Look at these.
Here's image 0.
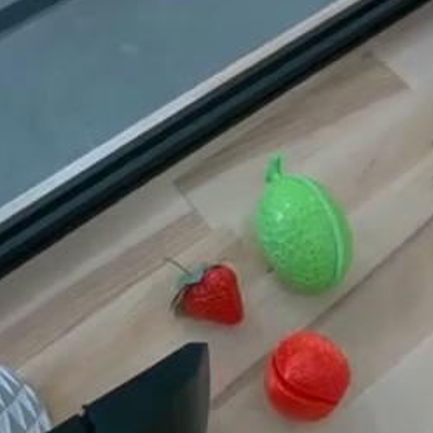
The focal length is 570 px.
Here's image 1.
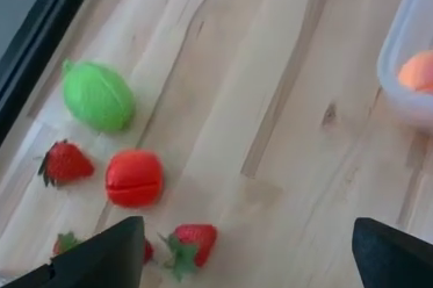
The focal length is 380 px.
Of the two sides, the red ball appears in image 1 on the left.
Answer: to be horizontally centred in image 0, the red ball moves left.
